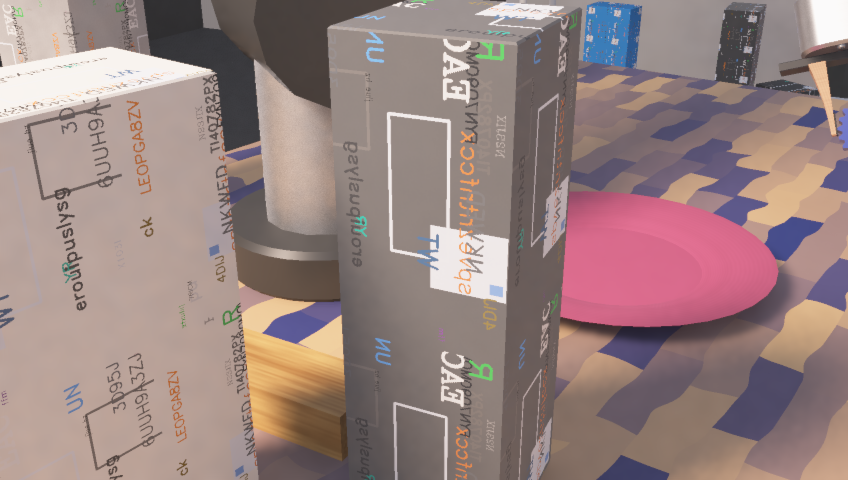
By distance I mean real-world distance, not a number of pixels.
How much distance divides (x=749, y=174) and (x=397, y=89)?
1.825ft

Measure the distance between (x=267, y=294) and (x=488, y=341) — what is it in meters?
0.274

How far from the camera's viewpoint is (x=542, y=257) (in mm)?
326

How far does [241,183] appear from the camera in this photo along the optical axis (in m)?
0.738

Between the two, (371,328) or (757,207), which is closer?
(371,328)

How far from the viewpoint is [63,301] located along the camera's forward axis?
260mm

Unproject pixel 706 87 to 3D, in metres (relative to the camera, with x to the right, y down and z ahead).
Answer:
(0.337, -0.182, 1.028)

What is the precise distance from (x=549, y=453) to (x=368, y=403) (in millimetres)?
104

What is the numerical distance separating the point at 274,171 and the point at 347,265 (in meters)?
0.245

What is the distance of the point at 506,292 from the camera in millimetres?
293

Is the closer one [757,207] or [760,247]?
[760,247]

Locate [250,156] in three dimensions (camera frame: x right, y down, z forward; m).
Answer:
(-0.161, -0.078, 0.802)

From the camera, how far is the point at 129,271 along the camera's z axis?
27.6cm

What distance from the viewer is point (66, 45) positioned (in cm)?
56.0

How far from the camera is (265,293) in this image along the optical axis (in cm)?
54.9

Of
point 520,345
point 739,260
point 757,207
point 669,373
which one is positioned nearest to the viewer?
point 520,345

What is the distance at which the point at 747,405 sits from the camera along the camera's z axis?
442 millimetres
